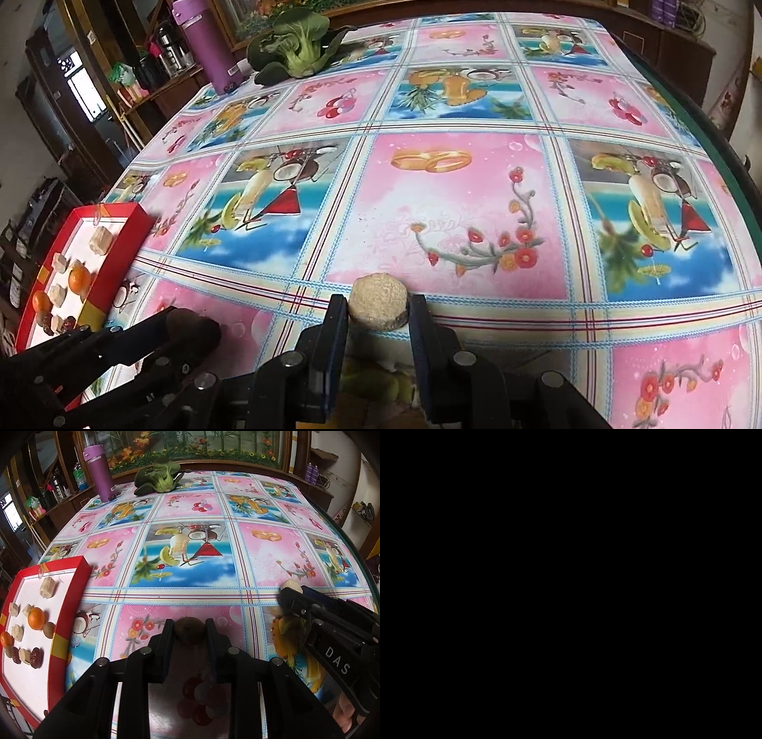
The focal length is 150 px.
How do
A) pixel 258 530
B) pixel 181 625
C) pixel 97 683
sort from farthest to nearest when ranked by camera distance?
pixel 258 530
pixel 181 625
pixel 97 683

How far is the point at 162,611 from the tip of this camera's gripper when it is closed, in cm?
2.8

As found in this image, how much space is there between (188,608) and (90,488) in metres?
1.459

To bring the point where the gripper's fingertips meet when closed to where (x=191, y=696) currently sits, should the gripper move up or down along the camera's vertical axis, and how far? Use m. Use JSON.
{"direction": "down", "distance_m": 0.050}

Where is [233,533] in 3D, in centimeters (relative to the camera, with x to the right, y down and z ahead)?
(6.6, -7.9, 19.5)

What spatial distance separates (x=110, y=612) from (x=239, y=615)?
130 mm

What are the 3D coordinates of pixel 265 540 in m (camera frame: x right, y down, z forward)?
(0.112, -0.068, 0.184)

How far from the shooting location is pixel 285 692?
39 millimetres

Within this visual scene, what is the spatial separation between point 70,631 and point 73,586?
0.174 feet

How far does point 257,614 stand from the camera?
0.412ft

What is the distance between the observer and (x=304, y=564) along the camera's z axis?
156 millimetres

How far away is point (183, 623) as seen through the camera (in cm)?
10.2

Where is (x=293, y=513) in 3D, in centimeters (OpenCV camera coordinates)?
(24.5, -17.2, 24.2)

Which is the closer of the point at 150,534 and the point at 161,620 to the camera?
the point at 161,620

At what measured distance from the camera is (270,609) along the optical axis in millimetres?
127

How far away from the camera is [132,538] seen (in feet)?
0.679

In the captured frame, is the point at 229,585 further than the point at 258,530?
No

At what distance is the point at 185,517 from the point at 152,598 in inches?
6.17

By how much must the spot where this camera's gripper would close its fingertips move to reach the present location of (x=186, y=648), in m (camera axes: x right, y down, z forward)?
(-0.001, 0.016, -0.016)

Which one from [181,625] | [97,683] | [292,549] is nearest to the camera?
[97,683]

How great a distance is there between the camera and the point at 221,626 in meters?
0.123

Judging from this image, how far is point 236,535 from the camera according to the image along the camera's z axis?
7.53 inches

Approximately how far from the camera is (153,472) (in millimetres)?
261

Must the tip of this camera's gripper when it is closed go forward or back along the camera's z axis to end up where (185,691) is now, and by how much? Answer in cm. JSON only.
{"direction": "back", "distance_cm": 3.7}

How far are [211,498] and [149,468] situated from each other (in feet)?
0.554

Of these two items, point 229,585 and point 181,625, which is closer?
point 181,625

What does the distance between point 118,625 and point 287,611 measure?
6.73 inches
